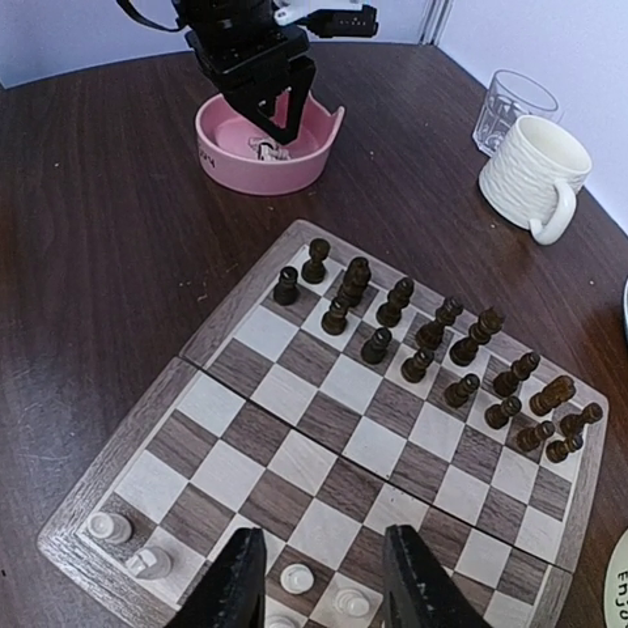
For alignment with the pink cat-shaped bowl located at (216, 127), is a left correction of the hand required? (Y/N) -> Y
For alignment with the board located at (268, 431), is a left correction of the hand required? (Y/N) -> Y
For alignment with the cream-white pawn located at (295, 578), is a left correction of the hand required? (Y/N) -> Y
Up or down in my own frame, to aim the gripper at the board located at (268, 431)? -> down
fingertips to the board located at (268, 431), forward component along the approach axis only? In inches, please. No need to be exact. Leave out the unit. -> 5
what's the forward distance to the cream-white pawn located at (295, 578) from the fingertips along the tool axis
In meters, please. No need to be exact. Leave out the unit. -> 0.06
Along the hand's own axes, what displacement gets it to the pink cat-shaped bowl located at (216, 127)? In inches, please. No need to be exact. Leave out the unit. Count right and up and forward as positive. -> [-4, 4, 15]
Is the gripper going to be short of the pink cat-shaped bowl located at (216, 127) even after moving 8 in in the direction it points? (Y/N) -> Y
